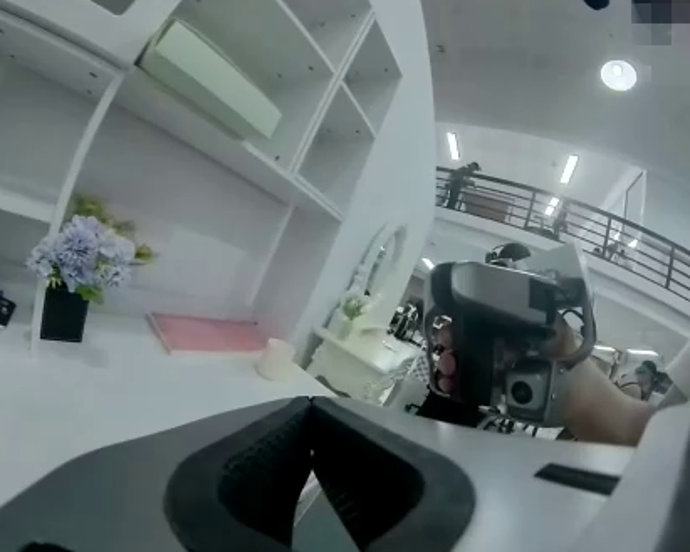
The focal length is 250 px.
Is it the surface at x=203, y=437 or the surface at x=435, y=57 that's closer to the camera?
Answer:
The surface at x=203, y=437 is closer to the camera.
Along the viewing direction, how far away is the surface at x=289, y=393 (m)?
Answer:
Looks like 0.618 meters.
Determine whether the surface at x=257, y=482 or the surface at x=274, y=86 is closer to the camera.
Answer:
The surface at x=257, y=482 is closest.
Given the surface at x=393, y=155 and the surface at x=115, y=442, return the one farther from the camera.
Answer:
I think the surface at x=393, y=155.
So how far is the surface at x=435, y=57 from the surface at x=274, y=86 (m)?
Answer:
I'd say 5.198 meters.
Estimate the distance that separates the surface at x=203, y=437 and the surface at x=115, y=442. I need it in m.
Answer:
I'd say 0.365 meters.
